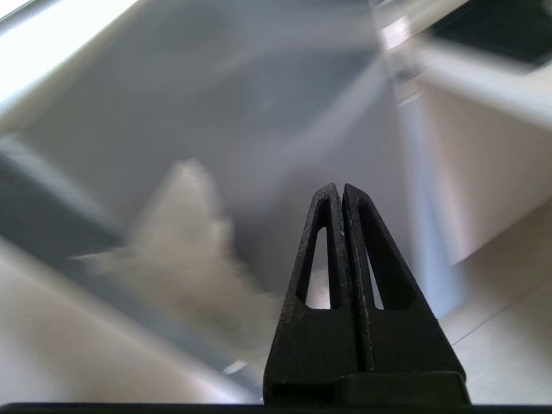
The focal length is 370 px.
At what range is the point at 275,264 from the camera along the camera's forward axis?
2.532 ft

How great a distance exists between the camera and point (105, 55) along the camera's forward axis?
21.45 inches

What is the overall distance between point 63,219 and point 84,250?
0.231 ft

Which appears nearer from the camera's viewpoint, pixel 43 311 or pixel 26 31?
pixel 26 31

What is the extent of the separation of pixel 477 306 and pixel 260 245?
0.790 meters

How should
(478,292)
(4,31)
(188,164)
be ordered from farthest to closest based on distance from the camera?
(478,292) → (188,164) → (4,31)

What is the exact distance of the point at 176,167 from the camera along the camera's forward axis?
64.7 cm

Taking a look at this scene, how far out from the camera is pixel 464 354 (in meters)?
1.033

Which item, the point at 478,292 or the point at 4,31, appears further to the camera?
the point at 478,292

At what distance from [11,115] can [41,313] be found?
0.375 m

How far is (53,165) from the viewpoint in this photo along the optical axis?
1.969 feet

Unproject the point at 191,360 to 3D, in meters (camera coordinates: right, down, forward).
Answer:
(-0.203, 0.376, 0.922)

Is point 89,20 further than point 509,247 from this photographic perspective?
No

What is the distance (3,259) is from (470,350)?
1138mm

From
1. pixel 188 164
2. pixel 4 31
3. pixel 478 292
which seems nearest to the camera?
pixel 4 31

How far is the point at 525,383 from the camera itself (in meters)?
0.915

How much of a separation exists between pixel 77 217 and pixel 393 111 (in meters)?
0.589

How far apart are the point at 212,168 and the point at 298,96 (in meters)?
0.197

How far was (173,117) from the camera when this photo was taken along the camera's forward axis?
2.016 feet

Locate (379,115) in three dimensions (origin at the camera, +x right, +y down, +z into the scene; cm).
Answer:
(19.5, -17.2, 68.3)

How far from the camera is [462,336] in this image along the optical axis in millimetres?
1069

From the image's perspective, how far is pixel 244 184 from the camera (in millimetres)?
684

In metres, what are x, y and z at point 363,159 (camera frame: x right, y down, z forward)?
(0.172, -0.093, 0.716)
